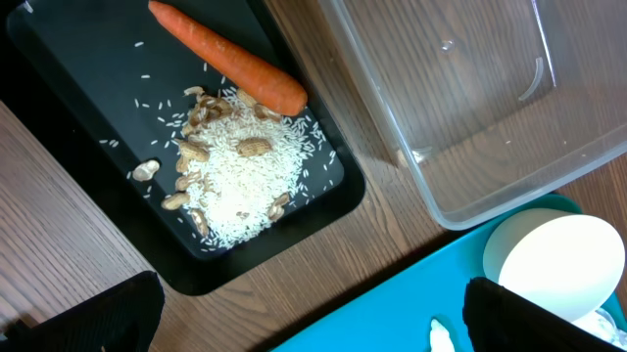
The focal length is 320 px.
Would swinging the camera left bring the white bowl at (554, 254) closer to the middle of the image? Answer: no
Which side of the photo is the black tray at (72, 60) not on, right or left? Answer: right
If each half of the frame held a separate inventory, which half's inventory, right or left, would be missing the white bowl at (554, 254)? Answer: left
If someone looks at this photo as it is, which side, left or right, should they search for the black tray at (72, 60)? Answer: left
